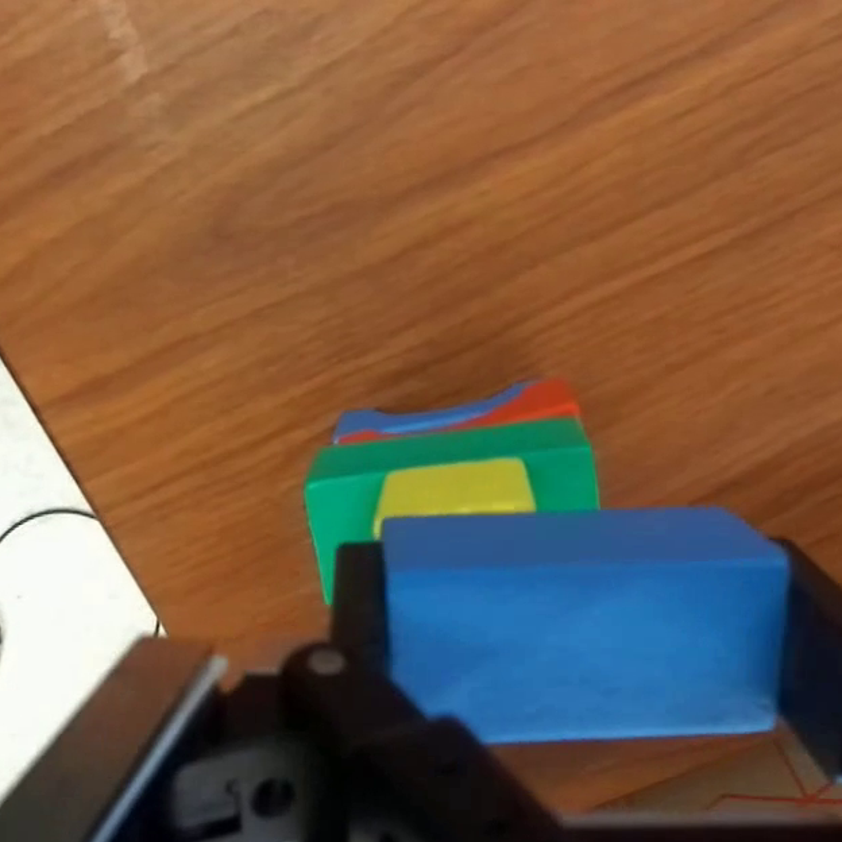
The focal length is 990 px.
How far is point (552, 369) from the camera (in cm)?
29.3
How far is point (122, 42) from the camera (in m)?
0.271
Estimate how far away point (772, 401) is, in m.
0.292
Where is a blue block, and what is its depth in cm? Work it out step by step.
Location: (583, 622)
Endpoints: (584, 512), (592, 739)
Size in the image = sqrt((592 - 584)^2 + (739 - 512)^2) = 227 px
Physical size: about 3.6 cm
Distance = focal length * physical size / size in the image = 990 * 3.6 / 227 = 15.7 cm
